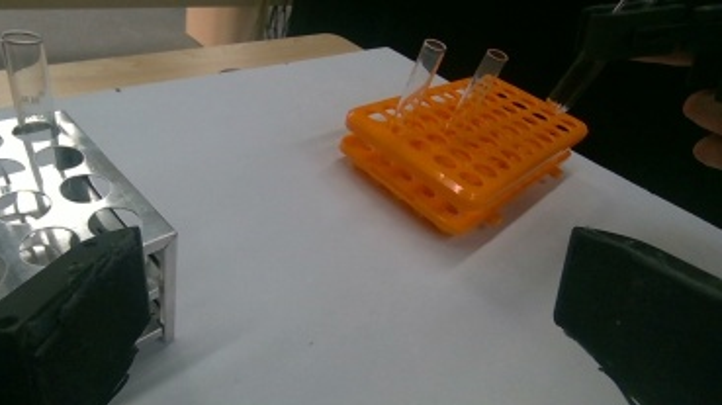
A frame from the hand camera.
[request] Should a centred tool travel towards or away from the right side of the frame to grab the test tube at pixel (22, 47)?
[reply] away from
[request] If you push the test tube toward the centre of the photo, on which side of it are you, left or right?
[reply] left
